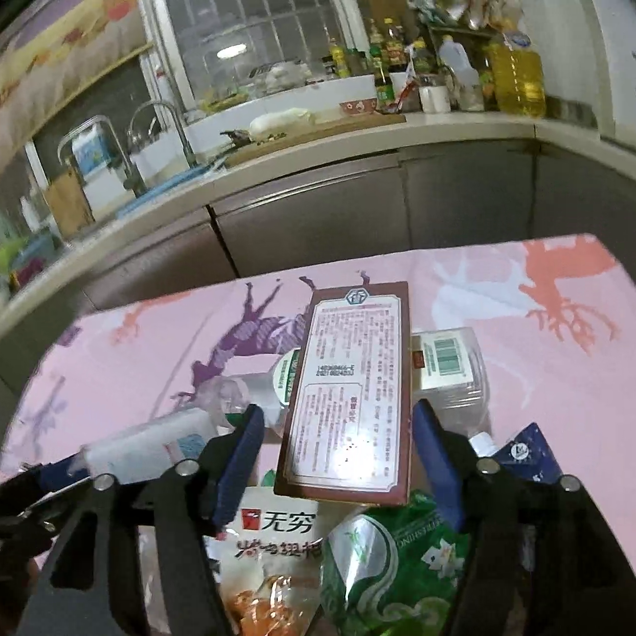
Tell which is farther away: the snack packet at x=276, y=533 or the item at x=528, y=450. Tell me briefly.
That would be the snack packet.
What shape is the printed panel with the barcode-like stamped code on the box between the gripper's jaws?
It is a tall rectangle.
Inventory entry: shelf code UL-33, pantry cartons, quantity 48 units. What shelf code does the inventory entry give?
UL-33
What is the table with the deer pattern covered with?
A pink cloth is on the table.
What distance is the brown box at x=352, y=397 from the camera at? A rough figure will do. Tell me briefly.
Somewhere near 5 in.
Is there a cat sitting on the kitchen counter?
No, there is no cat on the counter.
